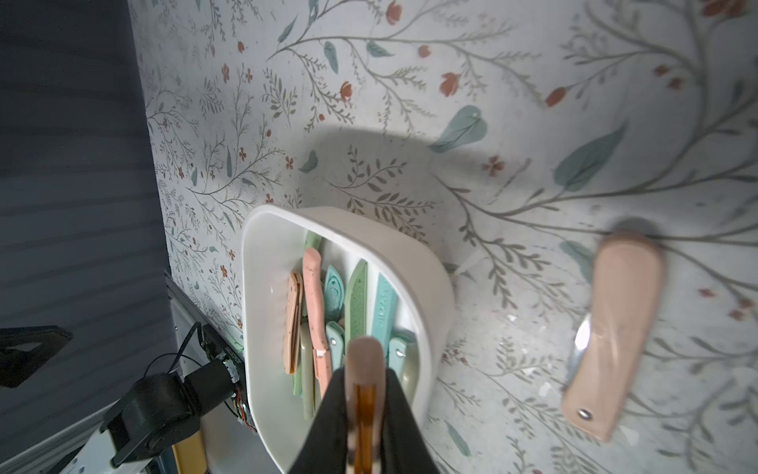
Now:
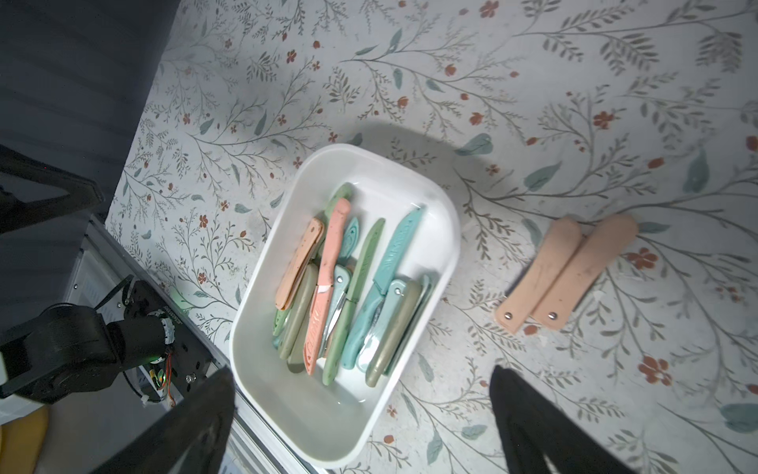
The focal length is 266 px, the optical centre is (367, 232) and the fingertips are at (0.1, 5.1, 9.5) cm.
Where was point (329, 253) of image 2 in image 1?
[312, 316]
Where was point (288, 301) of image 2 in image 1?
[294, 365]
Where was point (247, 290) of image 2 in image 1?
[246, 361]
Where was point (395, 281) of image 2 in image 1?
[394, 340]
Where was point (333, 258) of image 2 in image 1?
[319, 319]
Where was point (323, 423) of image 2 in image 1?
out of view
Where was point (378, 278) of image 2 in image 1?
[376, 335]
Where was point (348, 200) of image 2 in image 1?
[316, 250]
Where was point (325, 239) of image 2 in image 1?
[305, 299]
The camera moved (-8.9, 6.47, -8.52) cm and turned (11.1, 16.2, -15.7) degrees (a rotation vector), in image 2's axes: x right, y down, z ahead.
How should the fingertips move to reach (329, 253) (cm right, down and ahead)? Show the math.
In image 1: (312, 316)
Lens distortion: small
Without the rotation = (312, 316) rotated by (-11.1, -16.2, 15.7) degrees = (183, 358)
Disparity in x = 183 - 329 = -146 px
Pixels from centre = 183 - 367 = -184 px
Depth = (focal length × move right - pixels from centre × move ahead) / disparity = (266 × (-8.9) - (-184) × (-8.52)) / (-146) = (-2367.4 - 1567.68) / (-146) = -3935.08 / (-146) = 27.0 cm
Right of the camera = (x - centre x) × depth / focal length = (329 - 367) × 27.0 / 266 = -3.9 cm
Down from the camera = (y - centre y) × depth / focal length = (253 - 232) × 27.0 / 266 = 2.1 cm
Offset = (right, down, depth) - fingertips = (-3.9, 2.1, 27.0) - (0.1, 5.1, 9.5) = (-4.0, -3.0, 17.5) cm
Between the fingers? no
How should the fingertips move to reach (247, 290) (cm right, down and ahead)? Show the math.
In image 1: (246, 361)
Lens distortion: small
Without the rotation = (246, 361) rotated by (-11.1, -16.2, 15.7) degrees = (58, 407)
Disparity in x = 58 - 247 = -189 px
Pixels from centre = 58 - 367 = -309 px
Depth = (focal length × move right - pixels from centre × move ahead) / disparity = (266 × (-8.9) - (-309) × (-8.52)) / (-189) = (-2367.4 - 2632.68) / (-189) = -5000.08 / (-189) = 26.5 cm
Right of the camera ≈ -11.9 cm
Down from the camera ≈ 5.4 cm
Offset = (right, down, depth) - fingertips = (-11.9, 5.4, 26.5) - (0.1, 5.1, 9.5) = (-12.0, 0.3, 17.0) cm
Between the fingers? no
